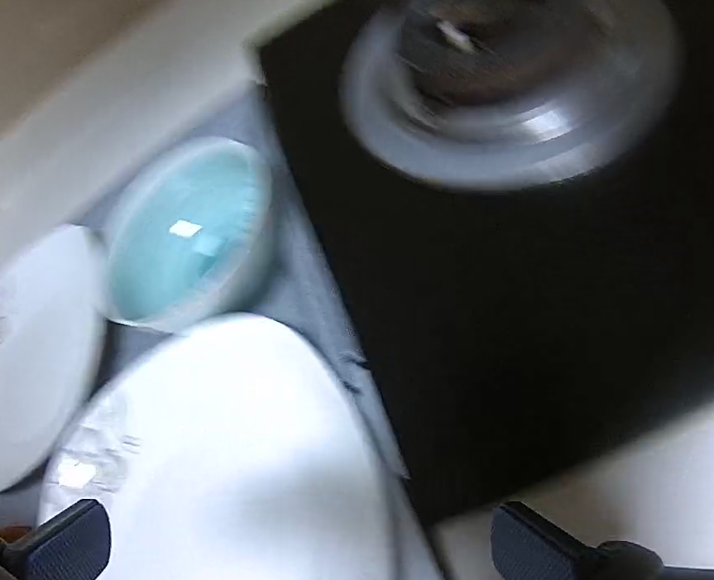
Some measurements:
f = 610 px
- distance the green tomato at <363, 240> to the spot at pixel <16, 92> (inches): not found
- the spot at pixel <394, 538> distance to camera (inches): 9.3
